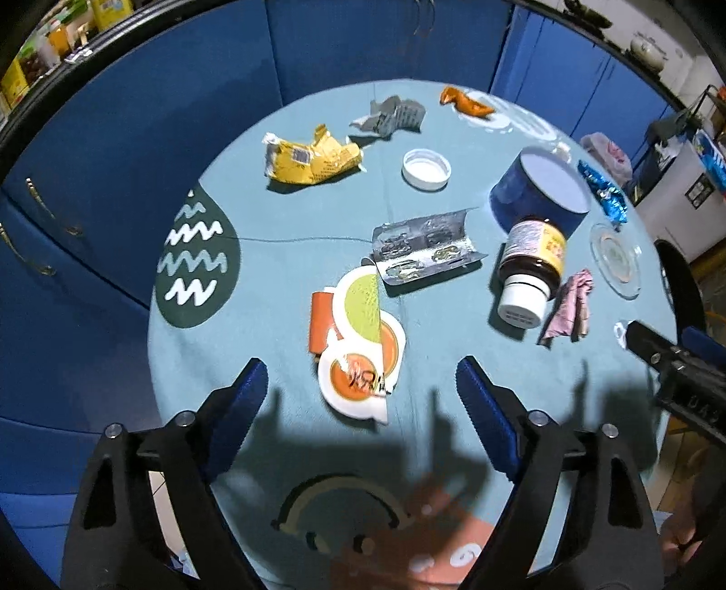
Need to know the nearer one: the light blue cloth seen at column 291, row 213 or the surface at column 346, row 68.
The light blue cloth seen at column 291, row 213 is nearer.
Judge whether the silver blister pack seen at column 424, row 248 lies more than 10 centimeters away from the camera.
Yes.
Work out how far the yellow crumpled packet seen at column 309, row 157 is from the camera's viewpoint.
About 20.0 centimeters.
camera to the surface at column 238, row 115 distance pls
About 30.0 centimeters from the camera.
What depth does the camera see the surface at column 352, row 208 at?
Around 20.1 centimeters.
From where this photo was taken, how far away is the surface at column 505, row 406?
The depth is 7.7 centimeters.
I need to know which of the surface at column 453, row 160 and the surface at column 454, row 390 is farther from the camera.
That's the surface at column 453, row 160.
